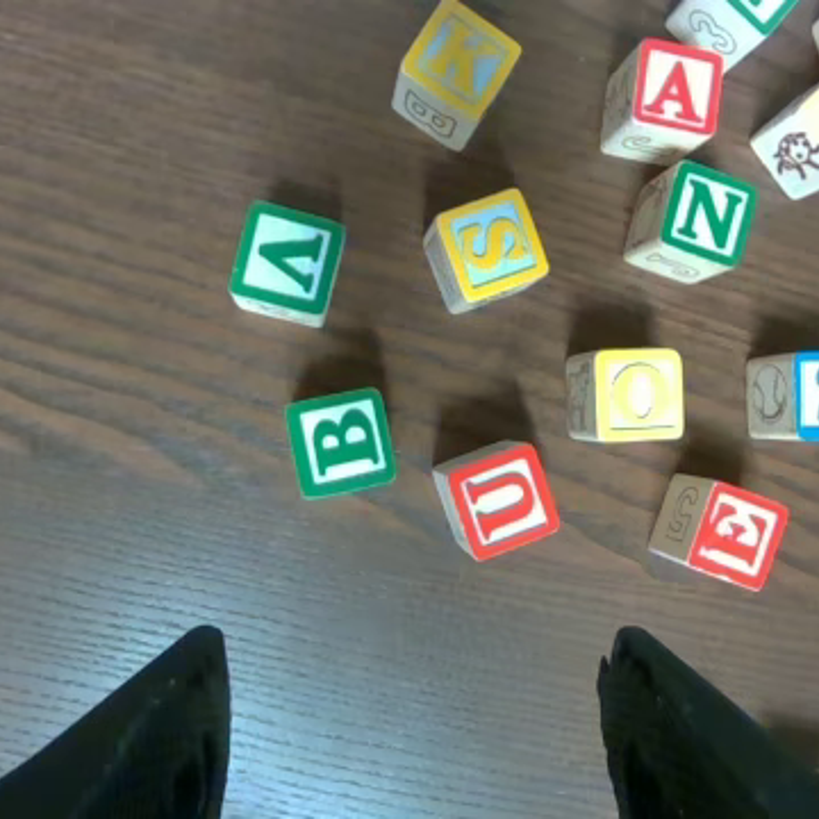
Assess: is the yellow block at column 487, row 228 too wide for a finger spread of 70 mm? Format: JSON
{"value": false}
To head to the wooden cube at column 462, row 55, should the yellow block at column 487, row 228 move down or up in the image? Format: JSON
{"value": "up"}
